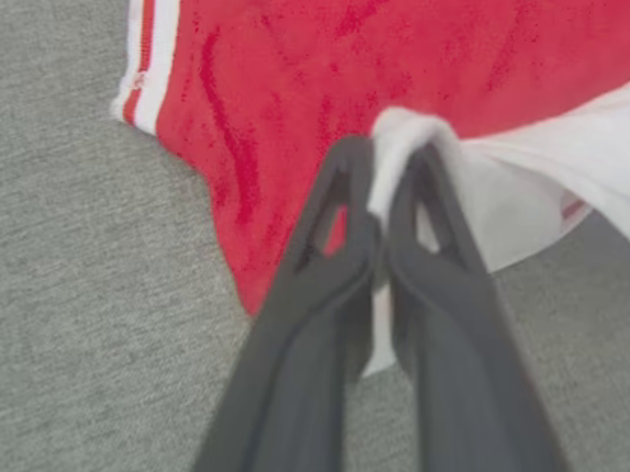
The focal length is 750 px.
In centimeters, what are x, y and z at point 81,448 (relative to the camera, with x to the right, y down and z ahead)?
(-5.5, 5.0, 19.8)

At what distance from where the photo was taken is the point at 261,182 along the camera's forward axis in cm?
21.4

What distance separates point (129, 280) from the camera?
0.685ft

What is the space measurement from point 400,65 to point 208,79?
0.191 ft

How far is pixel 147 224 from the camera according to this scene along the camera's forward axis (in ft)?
0.70

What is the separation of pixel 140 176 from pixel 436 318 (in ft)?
0.51

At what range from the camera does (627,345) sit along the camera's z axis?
0.20 m

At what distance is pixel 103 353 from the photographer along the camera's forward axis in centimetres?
20.4

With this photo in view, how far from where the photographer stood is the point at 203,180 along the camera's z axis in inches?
8.56

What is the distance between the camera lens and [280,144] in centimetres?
21.6

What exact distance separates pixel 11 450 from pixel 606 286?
15.8cm

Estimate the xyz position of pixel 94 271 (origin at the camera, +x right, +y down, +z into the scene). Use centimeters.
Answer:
(-5.7, 0.8, 21.0)

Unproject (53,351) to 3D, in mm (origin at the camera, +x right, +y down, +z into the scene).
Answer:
(-64, 28, 204)

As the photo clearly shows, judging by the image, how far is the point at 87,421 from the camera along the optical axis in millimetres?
199

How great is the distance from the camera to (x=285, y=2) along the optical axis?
0.23 meters

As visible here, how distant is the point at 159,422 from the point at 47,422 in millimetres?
26
